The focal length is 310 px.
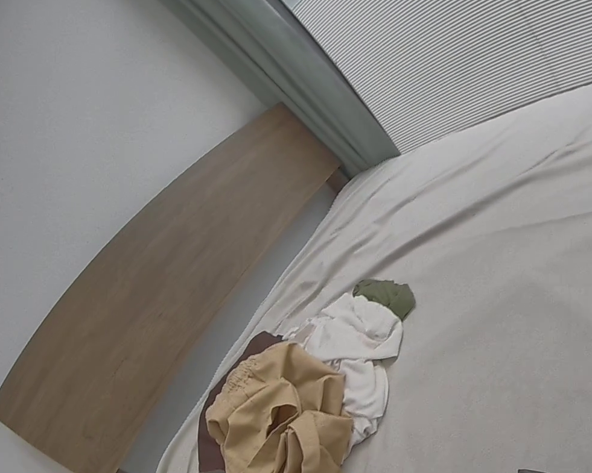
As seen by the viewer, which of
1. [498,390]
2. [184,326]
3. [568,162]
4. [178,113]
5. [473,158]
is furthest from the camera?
[178,113]

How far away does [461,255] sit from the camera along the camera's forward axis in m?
0.483

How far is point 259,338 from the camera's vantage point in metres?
0.669

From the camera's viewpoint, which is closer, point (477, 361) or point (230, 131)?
point (477, 361)

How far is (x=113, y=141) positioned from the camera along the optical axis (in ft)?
3.434

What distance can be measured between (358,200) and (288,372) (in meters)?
0.789

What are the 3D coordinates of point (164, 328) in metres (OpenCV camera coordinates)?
(-0.399, 0.252, 0.896)

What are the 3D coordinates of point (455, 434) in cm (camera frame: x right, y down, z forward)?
(16.7, 20.8, 25.8)

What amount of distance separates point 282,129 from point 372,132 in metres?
0.372

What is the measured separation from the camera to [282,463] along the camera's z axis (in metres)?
0.326

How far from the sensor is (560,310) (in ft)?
0.884

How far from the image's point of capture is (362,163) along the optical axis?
4.513 feet

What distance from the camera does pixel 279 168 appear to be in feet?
4.197

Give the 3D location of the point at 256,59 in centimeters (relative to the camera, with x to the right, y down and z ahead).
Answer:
(-18.3, -72.3, 126.9)

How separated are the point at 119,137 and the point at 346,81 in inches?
35.01

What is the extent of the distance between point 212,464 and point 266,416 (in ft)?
0.687

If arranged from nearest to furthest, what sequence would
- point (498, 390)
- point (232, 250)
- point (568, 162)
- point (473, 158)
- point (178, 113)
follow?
point (498, 390) → point (568, 162) → point (473, 158) → point (232, 250) → point (178, 113)

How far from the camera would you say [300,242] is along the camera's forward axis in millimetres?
1309

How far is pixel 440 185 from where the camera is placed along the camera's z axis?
75.1 centimetres

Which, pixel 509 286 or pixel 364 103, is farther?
pixel 364 103

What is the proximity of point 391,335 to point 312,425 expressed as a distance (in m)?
0.192

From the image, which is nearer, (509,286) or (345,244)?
(509,286)

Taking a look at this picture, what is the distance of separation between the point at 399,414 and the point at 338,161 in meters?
1.250
